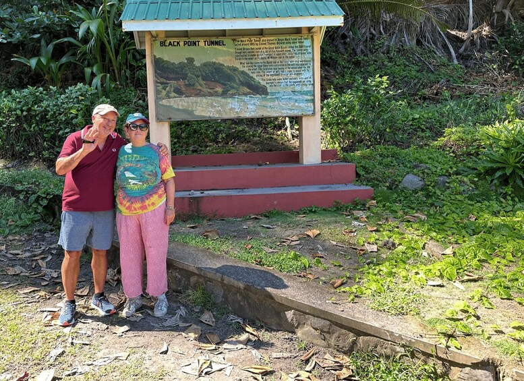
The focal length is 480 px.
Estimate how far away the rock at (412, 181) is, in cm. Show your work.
Endpoints: (400, 183), (424, 183)
Real size ≈ 32.1 cm
Apparent size = 424 - 400 = 24 px
Depth = focal length × real size / apparent size = 480 × 32.1 / 24 = 642.0 cm
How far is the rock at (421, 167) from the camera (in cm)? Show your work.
Endpoints: (413, 166), (427, 167)
Real size ≈ 20.9 cm
Apparent size = √((427 - 413)² + (167 - 166)²) = 14 px
Depth = focal length × real size / apparent size = 480 × 20.9 / 14 = 716.6 cm
